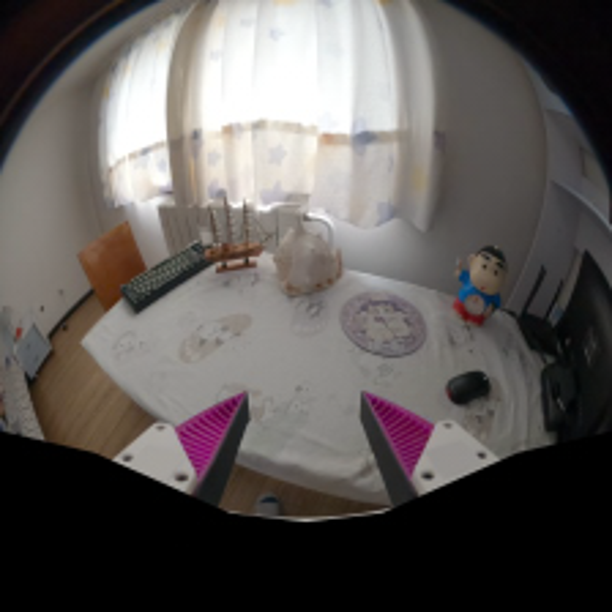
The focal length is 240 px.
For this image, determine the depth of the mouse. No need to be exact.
0.39 m
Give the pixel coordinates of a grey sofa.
not in view
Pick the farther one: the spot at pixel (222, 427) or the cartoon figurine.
the cartoon figurine
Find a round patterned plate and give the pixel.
(383, 326)
